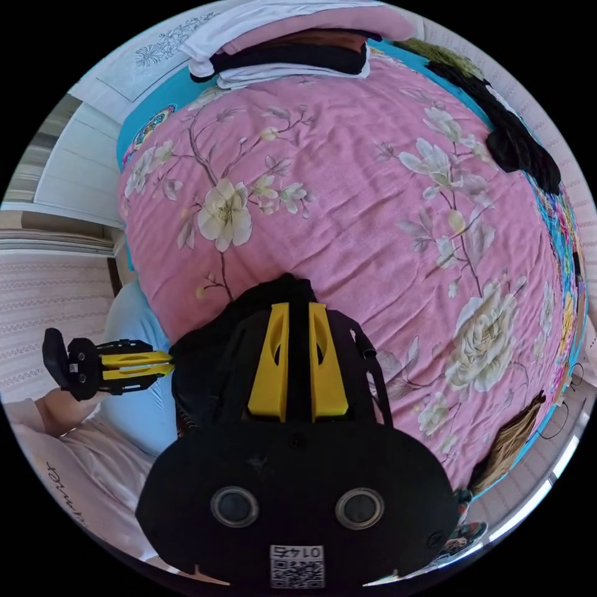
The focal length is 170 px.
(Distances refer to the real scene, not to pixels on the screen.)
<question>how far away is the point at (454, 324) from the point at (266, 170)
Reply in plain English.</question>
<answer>It's about 258 mm.</answer>
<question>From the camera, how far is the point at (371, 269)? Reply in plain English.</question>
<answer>151 mm.</answer>
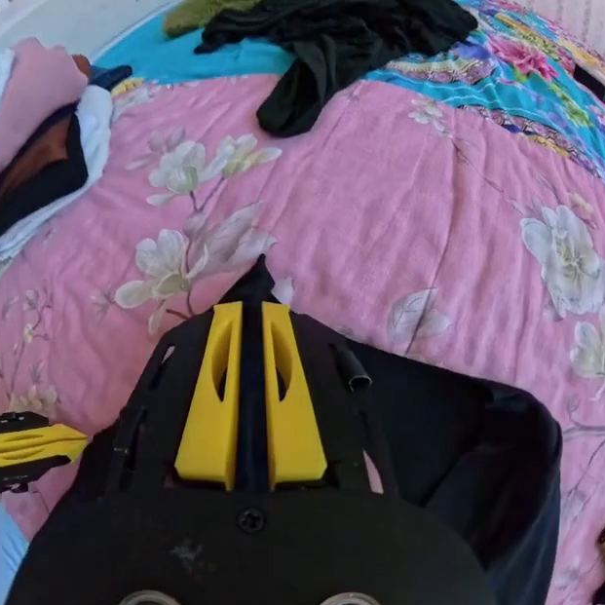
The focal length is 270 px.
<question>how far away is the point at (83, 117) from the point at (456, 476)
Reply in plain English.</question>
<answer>It's about 532 mm.</answer>
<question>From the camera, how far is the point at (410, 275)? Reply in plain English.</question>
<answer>171 mm.</answer>
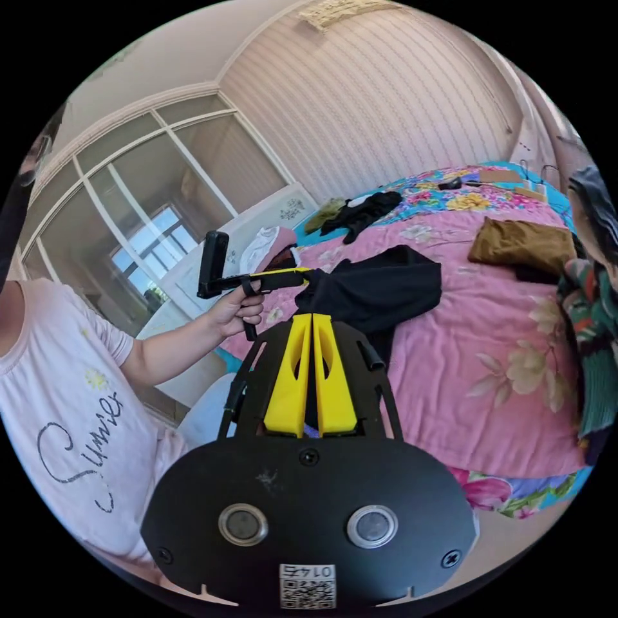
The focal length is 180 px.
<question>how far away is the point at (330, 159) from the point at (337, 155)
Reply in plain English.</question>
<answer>It's about 77 mm.</answer>
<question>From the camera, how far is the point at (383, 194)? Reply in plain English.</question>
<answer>704 mm.</answer>
